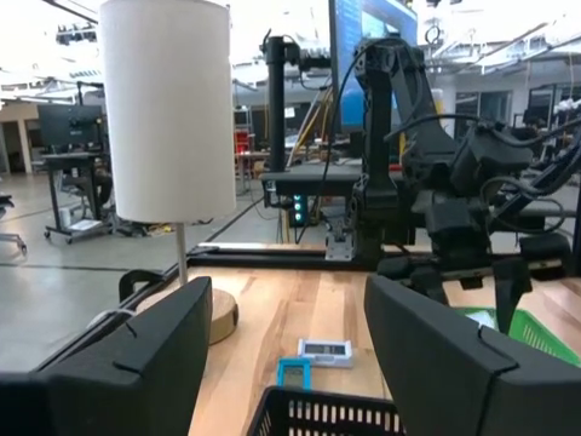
From the lens, pixel (87, 24) is about 469 centimetres away.
In camera coordinates, pixel (337, 389) has a depth of 41 centimetres.
The camera sees pixel (536, 53) at a depth of 440 centimetres.
